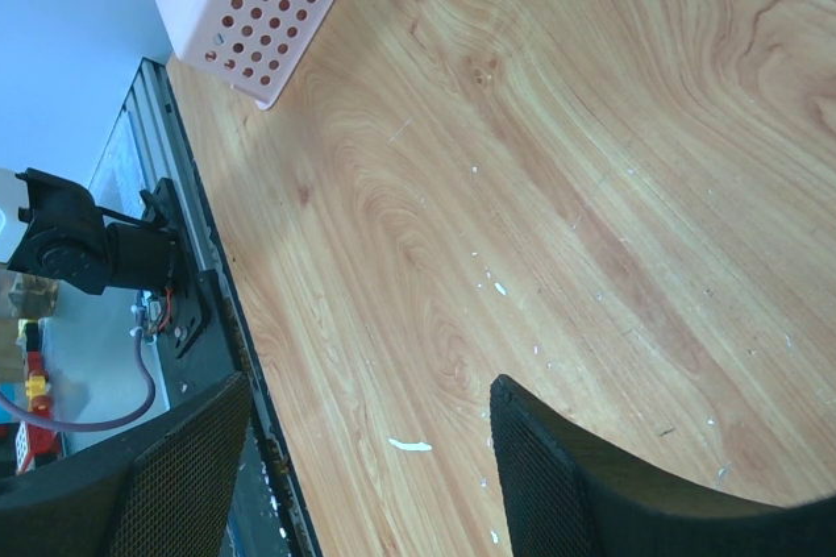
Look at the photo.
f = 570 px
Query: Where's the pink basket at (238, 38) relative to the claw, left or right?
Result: It's left for the pink basket at (238, 38).
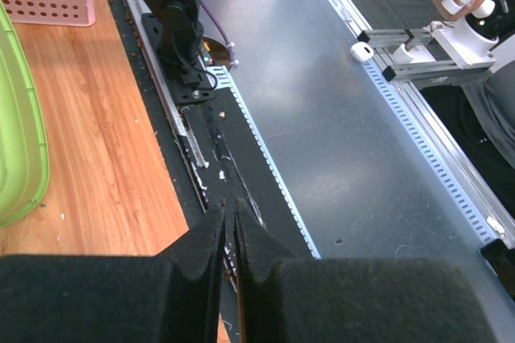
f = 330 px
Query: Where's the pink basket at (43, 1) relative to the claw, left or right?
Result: It's left for the pink basket at (43, 1).
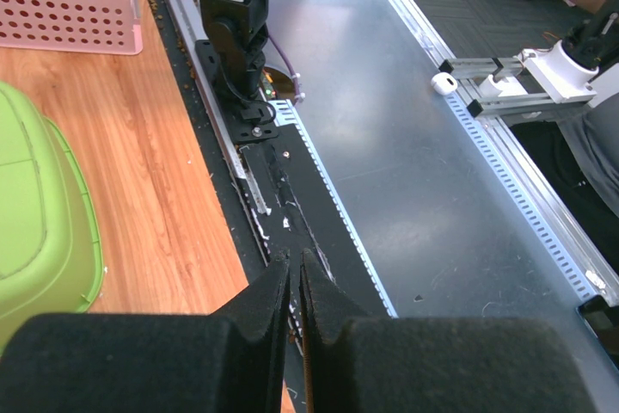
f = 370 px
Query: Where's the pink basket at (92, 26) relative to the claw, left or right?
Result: It's left for the pink basket at (92, 26).
